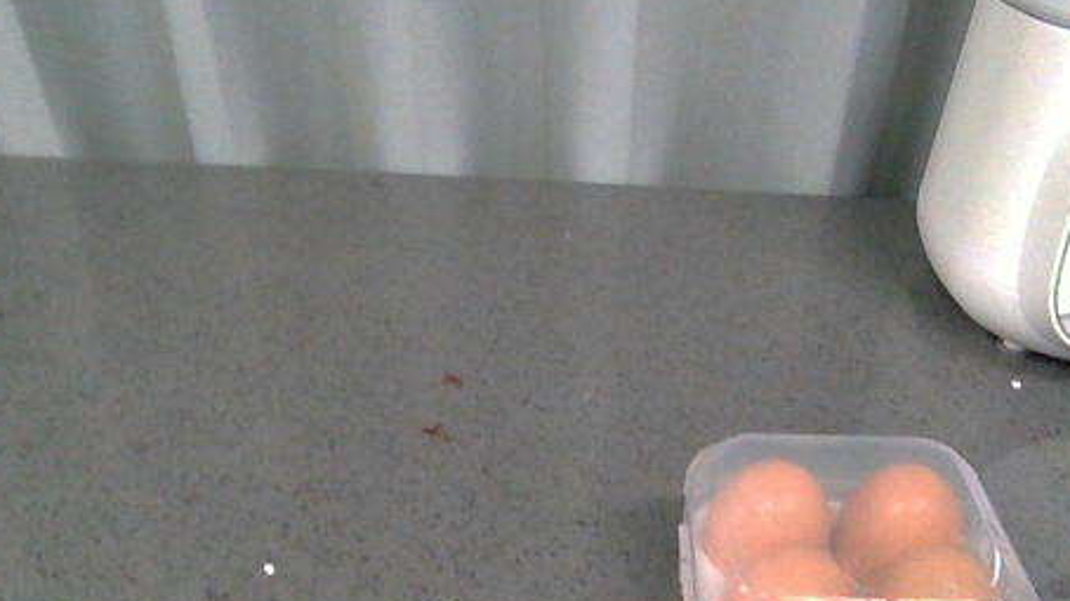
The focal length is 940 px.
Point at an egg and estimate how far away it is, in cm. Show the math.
Pixel: (769, 507)
Opposite edges: (703, 530), (825, 495)
Apparent size = √((825 - 703)² + (530 - 495)²) = 127 px
Actual size ≈ 4.2 cm
Depth = focal length · actual size / apparent size = 940 · 4.2 / 127 = 31.1 cm
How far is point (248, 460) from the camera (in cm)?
40.3
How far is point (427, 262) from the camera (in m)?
0.577
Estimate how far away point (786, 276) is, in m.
0.579
